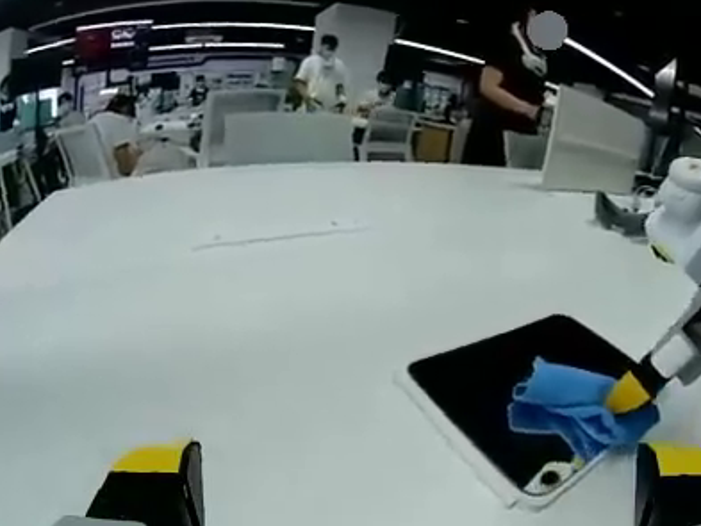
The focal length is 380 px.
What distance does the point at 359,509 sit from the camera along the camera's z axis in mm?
202

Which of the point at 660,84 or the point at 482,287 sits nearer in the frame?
the point at 482,287

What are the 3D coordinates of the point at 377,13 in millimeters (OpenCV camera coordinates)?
(210, -3434, 4378)

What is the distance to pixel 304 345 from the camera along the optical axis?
0.361m

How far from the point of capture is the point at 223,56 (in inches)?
181.85

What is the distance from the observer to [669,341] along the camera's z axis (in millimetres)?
181

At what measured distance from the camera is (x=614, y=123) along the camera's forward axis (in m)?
1.204

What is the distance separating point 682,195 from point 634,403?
0.517 ft

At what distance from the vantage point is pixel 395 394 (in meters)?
0.301

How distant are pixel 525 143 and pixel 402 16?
3961 mm

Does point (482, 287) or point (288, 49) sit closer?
point (482, 287)

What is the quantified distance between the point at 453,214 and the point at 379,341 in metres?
0.522

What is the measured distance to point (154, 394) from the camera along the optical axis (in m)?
0.285

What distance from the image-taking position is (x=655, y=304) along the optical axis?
1.517ft

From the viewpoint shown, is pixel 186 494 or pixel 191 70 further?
pixel 191 70

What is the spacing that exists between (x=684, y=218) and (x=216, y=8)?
229.56 inches

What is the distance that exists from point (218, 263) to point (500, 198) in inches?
31.52

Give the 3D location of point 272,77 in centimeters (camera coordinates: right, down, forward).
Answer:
(-122.4, -268.4, 497.3)

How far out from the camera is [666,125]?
1.458 meters

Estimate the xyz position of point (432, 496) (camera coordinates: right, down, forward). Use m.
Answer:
(0.049, 0.152, 0.208)

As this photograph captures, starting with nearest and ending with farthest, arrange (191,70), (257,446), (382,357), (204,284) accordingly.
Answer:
(257,446) → (382,357) → (204,284) → (191,70)

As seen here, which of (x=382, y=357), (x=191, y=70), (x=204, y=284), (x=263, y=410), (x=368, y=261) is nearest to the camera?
(x=263, y=410)

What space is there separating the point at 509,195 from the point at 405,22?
15.179 feet
